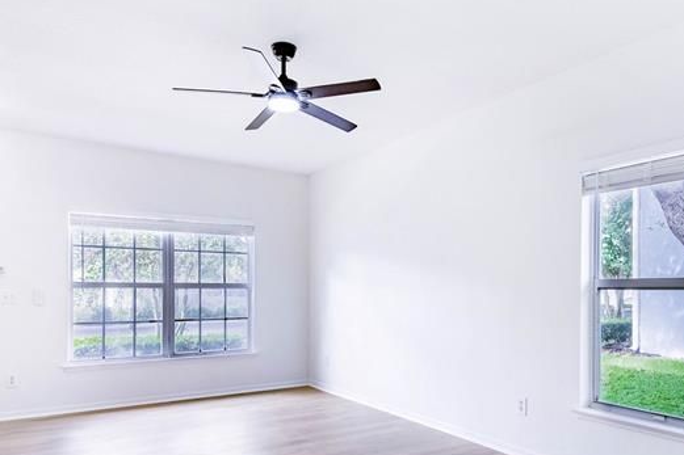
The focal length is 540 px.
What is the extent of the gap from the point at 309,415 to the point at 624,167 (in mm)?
3295

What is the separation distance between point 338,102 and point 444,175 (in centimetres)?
105

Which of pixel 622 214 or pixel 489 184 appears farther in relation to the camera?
pixel 489 184

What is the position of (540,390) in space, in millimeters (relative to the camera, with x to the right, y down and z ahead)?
(1324, 1091, 3447)

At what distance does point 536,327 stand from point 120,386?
4.00m

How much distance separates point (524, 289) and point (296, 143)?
261cm

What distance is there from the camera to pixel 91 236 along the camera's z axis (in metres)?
5.42

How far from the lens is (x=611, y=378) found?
316cm

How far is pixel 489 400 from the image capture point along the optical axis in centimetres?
384

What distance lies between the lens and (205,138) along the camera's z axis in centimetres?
512

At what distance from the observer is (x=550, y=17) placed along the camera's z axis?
2.89 m

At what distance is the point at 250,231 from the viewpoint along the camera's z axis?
621 centimetres

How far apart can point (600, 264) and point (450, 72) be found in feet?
5.04

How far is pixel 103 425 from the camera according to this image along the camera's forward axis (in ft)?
14.8

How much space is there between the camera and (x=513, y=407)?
11.9ft

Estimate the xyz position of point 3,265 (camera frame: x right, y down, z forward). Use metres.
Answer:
(-2.98, 0.37, 4.96)

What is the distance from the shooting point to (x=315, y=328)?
6284 mm

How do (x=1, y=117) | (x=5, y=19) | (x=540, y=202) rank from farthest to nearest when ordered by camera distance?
(x=1, y=117), (x=540, y=202), (x=5, y=19)

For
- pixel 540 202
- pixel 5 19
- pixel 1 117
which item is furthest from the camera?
pixel 1 117

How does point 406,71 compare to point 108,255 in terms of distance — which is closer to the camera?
point 406,71

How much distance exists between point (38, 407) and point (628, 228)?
16.6 feet

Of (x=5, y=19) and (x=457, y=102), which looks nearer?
(x=5, y=19)

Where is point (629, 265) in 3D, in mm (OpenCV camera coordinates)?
(1724, 239, 3161)
